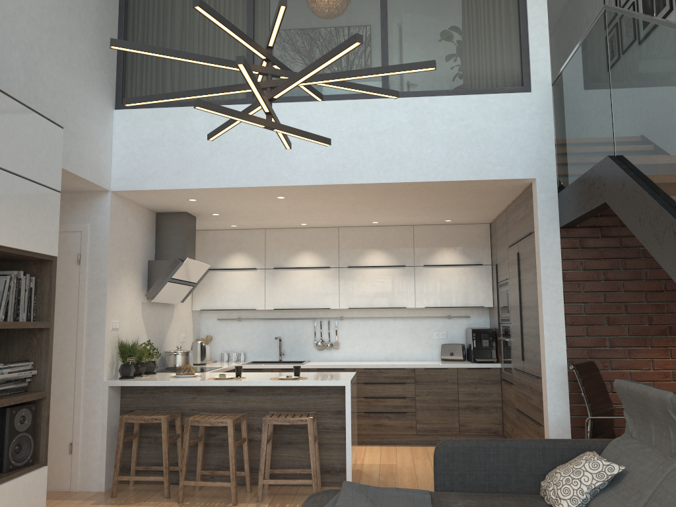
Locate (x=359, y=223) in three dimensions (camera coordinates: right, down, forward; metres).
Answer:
(0.24, -0.34, 6.56)

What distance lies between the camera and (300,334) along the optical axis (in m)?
6.99

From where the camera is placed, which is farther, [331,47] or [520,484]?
[331,47]

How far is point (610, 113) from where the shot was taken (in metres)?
3.56

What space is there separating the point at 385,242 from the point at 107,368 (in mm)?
3285

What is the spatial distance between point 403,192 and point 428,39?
1.27m

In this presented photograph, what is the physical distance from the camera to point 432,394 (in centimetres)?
621

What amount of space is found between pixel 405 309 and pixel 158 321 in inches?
110

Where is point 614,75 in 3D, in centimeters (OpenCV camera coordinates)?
(165, -106, 348)

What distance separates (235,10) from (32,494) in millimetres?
3924

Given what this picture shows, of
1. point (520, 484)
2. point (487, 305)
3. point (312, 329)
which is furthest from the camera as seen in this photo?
point (312, 329)

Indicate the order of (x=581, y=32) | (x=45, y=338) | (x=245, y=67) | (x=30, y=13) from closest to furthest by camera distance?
(x=245, y=67), (x=45, y=338), (x=30, y=13), (x=581, y=32)

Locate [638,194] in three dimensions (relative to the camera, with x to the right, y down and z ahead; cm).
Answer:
(159, -31, 310)

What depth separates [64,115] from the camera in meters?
4.18

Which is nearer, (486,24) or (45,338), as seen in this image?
(45,338)

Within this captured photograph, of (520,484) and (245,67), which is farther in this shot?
(520,484)

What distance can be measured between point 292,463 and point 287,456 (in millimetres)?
63

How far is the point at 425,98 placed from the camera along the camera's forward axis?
15.5 feet

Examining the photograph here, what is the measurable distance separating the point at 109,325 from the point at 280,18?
11.8ft

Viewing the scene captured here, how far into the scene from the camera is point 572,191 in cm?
419

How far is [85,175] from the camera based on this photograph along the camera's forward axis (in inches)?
176

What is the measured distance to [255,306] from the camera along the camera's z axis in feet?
22.2

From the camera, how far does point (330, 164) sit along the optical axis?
4.73 metres
